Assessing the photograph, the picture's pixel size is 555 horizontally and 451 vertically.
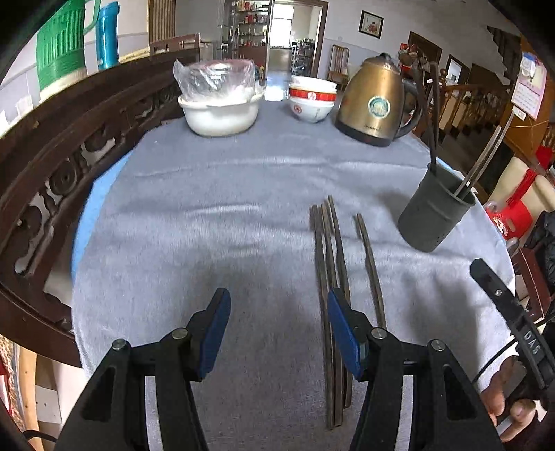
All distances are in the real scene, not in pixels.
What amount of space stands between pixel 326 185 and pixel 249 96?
22.4cm

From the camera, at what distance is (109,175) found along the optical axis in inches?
11.58

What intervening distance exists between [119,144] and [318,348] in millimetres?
526

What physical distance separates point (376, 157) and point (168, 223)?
0.417m

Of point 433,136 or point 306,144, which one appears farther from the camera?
point 306,144

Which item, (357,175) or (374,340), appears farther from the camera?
(357,175)

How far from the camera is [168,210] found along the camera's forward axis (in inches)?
10.09

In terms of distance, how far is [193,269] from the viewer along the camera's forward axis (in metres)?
0.210

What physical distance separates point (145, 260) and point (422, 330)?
323 millimetres

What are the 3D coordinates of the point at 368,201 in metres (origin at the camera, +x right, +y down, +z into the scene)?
(0.141, -0.057, 0.303)

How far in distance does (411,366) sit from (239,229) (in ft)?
0.716

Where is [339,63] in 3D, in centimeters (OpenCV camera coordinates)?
(125.9, -349.5, 306.1)

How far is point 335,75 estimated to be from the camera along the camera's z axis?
323.7cm

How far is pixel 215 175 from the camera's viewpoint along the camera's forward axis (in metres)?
0.309

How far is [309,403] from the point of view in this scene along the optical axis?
14.0 cm

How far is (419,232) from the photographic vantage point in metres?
0.236

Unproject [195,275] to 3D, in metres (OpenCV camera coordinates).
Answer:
(-0.084, 0.039, 0.206)

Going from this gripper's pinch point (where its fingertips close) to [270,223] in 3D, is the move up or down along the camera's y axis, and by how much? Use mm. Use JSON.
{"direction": "up", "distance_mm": 53}

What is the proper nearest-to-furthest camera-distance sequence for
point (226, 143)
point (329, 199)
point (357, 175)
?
point (329, 199) < point (357, 175) < point (226, 143)

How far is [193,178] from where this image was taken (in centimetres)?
30.2

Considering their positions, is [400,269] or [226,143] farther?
[226,143]

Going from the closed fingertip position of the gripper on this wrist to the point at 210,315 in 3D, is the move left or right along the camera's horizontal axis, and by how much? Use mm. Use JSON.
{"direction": "left", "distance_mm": 29}

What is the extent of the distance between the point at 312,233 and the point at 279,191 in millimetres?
83

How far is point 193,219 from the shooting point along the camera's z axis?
9.84 inches

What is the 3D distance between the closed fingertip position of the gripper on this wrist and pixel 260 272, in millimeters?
87

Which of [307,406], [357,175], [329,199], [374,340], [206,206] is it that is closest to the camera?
[374,340]

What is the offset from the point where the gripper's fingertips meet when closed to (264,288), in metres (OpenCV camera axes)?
(-0.011, 0.015, 0.074)
